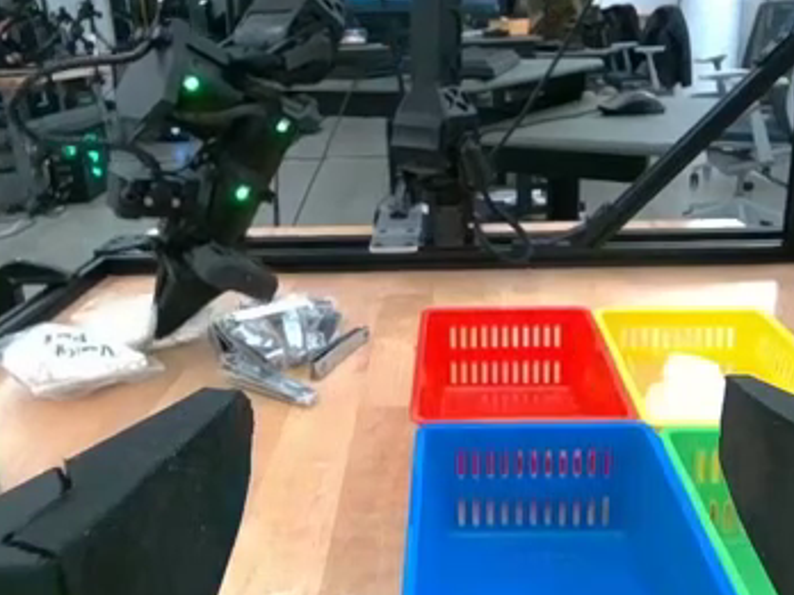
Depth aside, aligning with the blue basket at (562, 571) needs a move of 0.062m right and 0.207m down.
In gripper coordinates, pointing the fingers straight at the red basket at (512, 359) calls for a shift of 0.060m right and 0.191m down.
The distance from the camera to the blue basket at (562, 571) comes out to 0.362m.
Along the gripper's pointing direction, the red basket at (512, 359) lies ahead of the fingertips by 0.394m.
